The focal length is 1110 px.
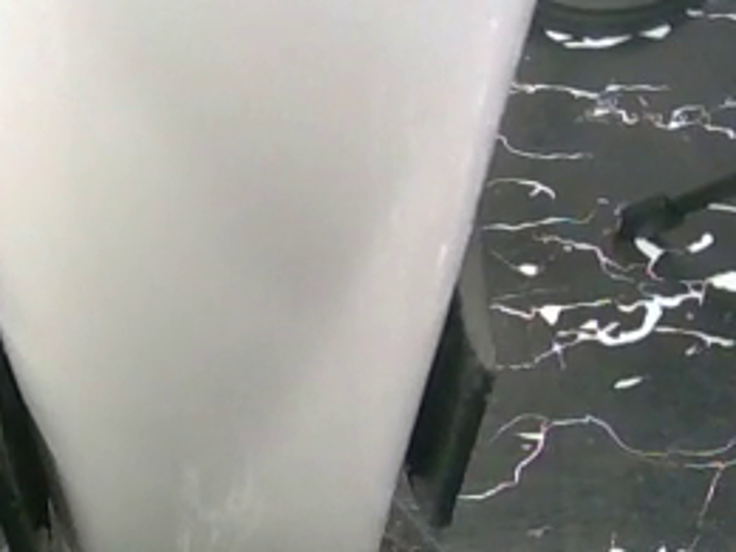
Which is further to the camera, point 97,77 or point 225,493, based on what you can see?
point 225,493

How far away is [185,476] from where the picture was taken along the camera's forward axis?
8.2 centimetres

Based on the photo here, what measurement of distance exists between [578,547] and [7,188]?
14.02 inches

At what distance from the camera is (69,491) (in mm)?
90

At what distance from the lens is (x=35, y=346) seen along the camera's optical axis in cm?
7.5

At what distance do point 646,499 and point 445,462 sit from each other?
31.9 cm

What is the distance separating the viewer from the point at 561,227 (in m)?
0.460

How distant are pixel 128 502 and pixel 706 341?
1.237ft

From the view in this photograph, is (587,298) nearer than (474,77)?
No

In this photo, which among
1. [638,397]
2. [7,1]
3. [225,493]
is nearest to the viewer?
[7,1]

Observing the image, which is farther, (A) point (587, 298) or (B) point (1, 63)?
(A) point (587, 298)

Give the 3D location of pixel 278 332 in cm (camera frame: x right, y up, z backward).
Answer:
(-0.6, -0.4, -7.1)

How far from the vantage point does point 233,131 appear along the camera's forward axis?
0.059 m

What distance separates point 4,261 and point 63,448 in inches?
0.79

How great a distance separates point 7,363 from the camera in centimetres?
8.4

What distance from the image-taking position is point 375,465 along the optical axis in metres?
0.090

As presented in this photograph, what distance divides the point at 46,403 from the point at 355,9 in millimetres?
41

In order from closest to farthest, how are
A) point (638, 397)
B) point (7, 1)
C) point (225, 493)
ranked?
point (7, 1), point (225, 493), point (638, 397)

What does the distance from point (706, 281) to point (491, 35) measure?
0.405 metres

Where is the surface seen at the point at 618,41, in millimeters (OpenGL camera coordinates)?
(108, 101, -510)

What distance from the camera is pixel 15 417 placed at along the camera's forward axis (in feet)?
0.279

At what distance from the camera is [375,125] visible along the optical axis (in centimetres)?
6.2

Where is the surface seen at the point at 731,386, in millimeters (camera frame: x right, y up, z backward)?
(133, -42, -425)
